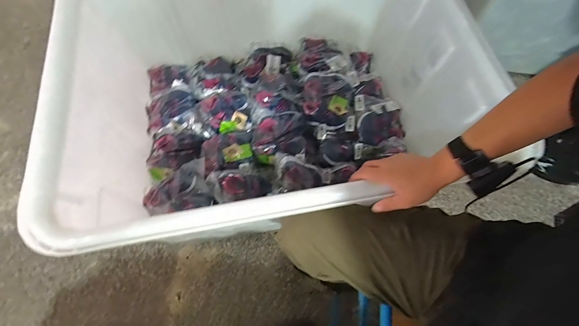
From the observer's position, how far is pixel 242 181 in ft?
2.53

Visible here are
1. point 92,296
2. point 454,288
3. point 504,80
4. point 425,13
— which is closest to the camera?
point 454,288

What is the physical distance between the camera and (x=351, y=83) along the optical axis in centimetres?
92.5

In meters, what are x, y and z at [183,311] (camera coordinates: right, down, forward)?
(-0.379, 0.528, 0.995)

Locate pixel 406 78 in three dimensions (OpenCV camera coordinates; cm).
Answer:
(35.4, -25.4, 84.7)

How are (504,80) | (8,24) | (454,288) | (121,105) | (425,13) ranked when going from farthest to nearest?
(8,24) > (121,105) > (425,13) > (504,80) > (454,288)

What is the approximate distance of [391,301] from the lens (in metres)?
0.50

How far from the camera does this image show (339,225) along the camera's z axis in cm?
50.5

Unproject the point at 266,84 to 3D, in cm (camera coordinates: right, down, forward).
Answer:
(-7.8, -26.4, 94.7)

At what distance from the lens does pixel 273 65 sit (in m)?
0.98

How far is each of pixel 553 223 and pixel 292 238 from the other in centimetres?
131.4

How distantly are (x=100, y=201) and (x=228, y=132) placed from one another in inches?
15.38

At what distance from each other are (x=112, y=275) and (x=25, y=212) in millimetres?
691

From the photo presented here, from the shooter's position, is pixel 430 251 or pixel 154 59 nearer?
pixel 430 251

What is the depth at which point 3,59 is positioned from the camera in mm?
1354

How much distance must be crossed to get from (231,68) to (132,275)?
33.13 inches

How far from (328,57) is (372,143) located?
352 millimetres

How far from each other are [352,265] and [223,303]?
0.70m

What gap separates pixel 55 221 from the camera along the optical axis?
484 millimetres

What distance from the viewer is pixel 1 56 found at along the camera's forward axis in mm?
1365

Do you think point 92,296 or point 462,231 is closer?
point 462,231

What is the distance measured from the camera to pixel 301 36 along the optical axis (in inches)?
39.49
